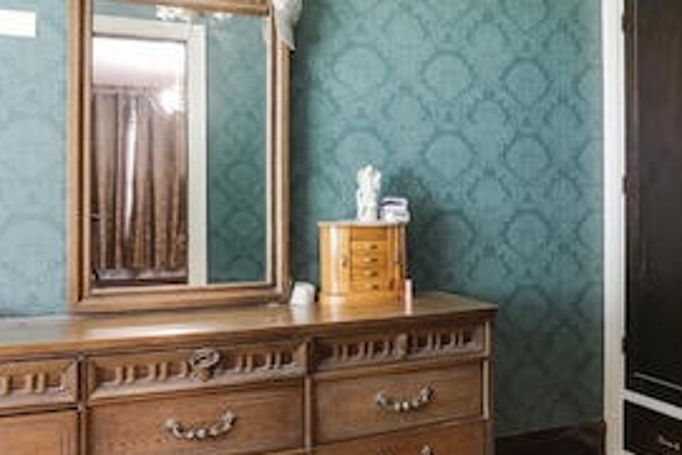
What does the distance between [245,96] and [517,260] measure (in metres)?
1.40

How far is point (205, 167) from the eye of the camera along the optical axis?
291 centimetres

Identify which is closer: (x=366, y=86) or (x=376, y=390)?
(x=376, y=390)

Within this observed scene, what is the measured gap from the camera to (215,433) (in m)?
2.44

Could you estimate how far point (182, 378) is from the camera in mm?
2430

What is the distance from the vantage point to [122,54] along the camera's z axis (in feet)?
9.25

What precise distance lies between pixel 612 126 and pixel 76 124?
2.30 m

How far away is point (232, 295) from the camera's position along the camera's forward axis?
294cm

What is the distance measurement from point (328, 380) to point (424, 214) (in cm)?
96

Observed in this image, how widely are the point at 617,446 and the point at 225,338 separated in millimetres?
2079

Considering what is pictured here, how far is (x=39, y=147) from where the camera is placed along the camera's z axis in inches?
109

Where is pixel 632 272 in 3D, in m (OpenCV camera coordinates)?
(1.33, 0.21, 3.33)

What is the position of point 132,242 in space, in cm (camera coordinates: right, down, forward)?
(-72, 5, 285)

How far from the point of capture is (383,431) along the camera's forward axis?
2.65 m

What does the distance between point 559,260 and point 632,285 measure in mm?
351

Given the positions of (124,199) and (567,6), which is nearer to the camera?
(124,199)

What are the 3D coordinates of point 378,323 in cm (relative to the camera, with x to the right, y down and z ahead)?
(14, 32, 261)

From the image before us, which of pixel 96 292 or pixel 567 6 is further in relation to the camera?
pixel 567 6

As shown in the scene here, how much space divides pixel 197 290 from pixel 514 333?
4.65ft

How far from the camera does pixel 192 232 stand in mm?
2915

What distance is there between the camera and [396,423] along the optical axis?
2667 millimetres
